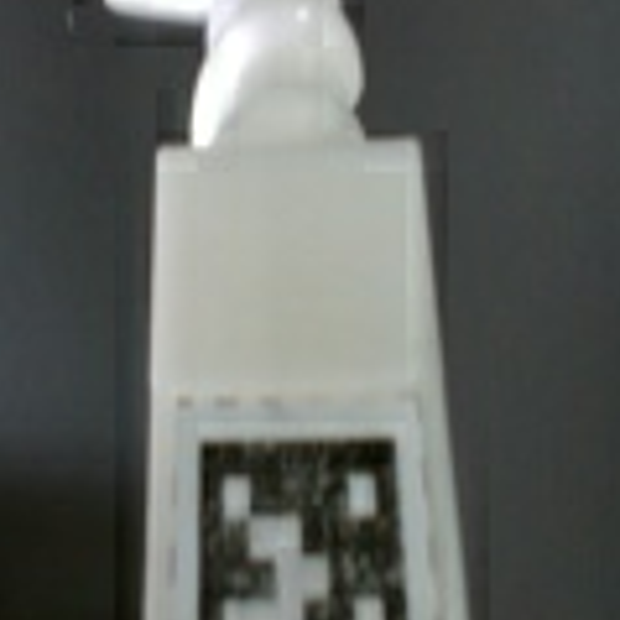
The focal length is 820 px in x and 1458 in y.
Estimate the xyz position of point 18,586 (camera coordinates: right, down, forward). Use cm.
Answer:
(-6.6, 3.5, 18.2)

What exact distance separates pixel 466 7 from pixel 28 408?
108mm

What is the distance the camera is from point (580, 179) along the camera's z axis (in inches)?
7.52

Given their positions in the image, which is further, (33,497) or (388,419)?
(33,497)

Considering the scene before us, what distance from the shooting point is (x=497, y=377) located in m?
0.19

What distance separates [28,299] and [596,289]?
0.420 feet

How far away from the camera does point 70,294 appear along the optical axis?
0.581 ft

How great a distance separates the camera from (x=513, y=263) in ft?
0.63

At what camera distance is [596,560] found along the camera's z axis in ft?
0.66

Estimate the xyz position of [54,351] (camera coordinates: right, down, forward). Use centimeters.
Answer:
(-5.6, 0.5, 17.8)

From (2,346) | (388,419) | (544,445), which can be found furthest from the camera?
(544,445)

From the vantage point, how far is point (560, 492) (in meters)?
0.20

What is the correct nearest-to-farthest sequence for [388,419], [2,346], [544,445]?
[388,419] → [2,346] → [544,445]

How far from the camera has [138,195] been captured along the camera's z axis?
0.580 feet

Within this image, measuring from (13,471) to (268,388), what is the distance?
11.7 centimetres

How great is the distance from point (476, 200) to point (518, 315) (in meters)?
0.02

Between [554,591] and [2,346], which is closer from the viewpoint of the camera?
[2,346]

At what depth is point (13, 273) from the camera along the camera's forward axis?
175mm

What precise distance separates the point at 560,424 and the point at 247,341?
5.20 inches

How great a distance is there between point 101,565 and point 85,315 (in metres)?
0.03

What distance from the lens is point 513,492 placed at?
0.20m

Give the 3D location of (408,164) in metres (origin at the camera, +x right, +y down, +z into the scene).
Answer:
(0.011, -0.009, 0.090)

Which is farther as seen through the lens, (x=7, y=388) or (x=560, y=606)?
(x=560, y=606)
